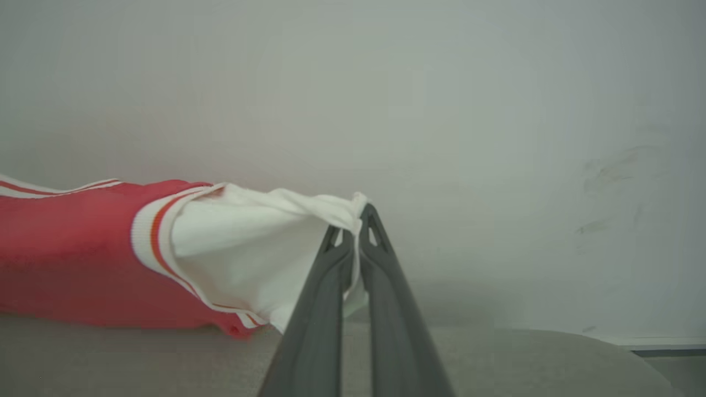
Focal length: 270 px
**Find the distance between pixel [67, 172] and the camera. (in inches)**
Approx. 12.5 in.

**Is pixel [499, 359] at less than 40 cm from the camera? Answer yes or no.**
Yes.

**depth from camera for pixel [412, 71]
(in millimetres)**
Approx. 256 mm.

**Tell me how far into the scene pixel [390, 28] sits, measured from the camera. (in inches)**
Approx. 9.3 in.

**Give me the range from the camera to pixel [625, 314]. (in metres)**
Approx. 0.480 m.

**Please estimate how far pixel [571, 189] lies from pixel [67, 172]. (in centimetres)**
Approx. 62.8 cm.

